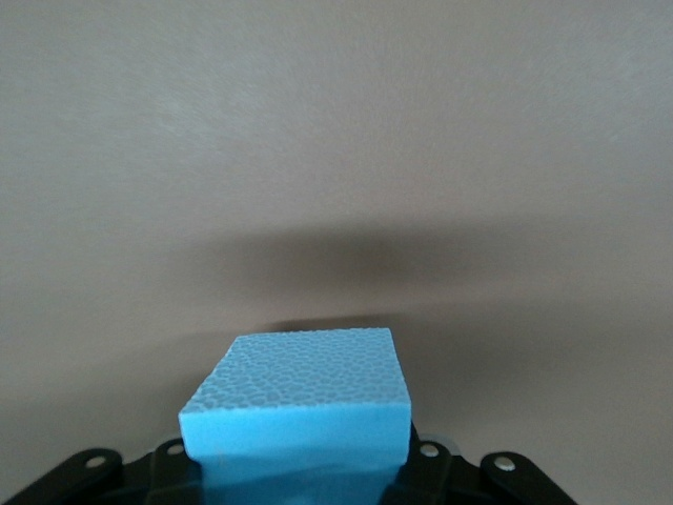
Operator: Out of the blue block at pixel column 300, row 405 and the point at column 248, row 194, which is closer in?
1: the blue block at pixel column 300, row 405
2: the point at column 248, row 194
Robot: 1
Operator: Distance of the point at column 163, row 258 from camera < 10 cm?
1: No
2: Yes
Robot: 1
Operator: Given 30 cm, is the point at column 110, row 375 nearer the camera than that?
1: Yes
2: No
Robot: 1
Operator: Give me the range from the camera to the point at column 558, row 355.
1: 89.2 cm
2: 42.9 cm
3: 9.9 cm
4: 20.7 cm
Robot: 4
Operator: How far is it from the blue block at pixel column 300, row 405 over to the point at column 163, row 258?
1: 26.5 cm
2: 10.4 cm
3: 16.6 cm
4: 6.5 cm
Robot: 2
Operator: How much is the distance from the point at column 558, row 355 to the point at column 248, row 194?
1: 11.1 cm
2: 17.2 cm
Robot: 2
